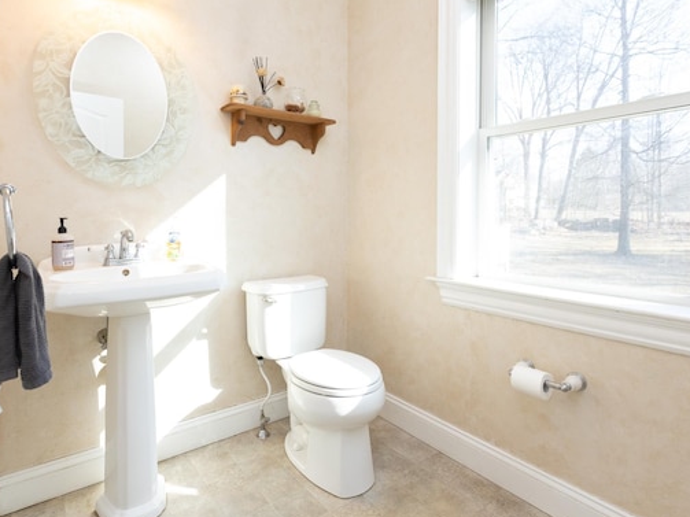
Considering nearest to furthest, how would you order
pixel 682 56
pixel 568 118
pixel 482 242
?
pixel 682 56, pixel 568 118, pixel 482 242

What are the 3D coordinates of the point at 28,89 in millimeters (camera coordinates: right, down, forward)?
(-1167, -621, 1449)

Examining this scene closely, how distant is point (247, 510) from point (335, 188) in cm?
162

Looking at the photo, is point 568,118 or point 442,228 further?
point 442,228

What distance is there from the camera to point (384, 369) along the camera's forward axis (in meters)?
2.30

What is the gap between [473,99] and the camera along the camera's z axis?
1.89 meters

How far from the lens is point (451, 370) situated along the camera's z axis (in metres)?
1.96

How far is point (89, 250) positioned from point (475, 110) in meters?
1.74

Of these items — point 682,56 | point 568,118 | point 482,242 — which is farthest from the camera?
point 482,242

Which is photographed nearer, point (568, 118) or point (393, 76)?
point (568, 118)

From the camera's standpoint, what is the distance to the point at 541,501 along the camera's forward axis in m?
1.64

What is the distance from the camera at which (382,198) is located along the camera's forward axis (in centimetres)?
226

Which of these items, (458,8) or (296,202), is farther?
(296,202)

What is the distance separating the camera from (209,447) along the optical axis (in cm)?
195

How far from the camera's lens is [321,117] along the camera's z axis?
7.21 ft

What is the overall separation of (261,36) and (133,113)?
2.56 ft

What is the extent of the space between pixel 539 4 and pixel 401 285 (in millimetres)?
1352

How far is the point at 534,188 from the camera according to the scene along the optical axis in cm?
177

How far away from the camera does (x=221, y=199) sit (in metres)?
1.95

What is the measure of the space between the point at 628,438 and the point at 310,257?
153 centimetres

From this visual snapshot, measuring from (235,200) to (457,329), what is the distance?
3.94 ft

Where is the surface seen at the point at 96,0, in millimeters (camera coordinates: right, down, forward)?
(-983, -1021, 1566)

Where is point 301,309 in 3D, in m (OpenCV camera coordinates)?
(-0.21, 0.24, 1.99)
